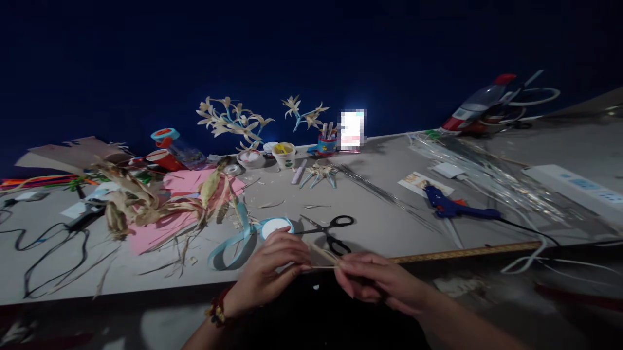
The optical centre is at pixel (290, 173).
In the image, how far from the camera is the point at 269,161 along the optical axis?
0.544 metres

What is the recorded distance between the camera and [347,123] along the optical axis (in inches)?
21.02

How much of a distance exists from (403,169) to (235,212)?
0.515m

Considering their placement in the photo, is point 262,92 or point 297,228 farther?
point 262,92

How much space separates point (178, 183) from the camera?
50.9 centimetres

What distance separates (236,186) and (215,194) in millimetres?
69

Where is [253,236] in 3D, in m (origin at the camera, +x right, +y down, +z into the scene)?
(-0.087, 0.200, 0.362)

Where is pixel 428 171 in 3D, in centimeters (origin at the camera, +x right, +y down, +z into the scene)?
(40.5, -0.7, 44.5)

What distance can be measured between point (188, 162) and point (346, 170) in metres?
0.550

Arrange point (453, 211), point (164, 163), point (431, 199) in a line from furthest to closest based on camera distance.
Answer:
point (164, 163), point (431, 199), point (453, 211)

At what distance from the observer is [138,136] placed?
54.7 cm

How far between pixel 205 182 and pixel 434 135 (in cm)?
81.0

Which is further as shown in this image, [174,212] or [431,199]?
[174,212]

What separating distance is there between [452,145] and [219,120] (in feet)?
2.301

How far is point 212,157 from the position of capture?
55.9 cm

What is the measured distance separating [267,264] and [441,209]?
0.413m

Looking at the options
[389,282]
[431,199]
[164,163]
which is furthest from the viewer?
[164,163]

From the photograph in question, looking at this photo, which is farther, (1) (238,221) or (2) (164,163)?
(2) (164,163)

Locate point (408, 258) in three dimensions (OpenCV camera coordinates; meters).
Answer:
(0.230, 0.222, 0.297)

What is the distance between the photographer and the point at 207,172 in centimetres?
54.3

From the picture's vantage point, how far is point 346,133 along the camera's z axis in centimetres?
53.8

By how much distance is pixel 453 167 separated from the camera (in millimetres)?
436

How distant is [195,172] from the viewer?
54.1 centimetres
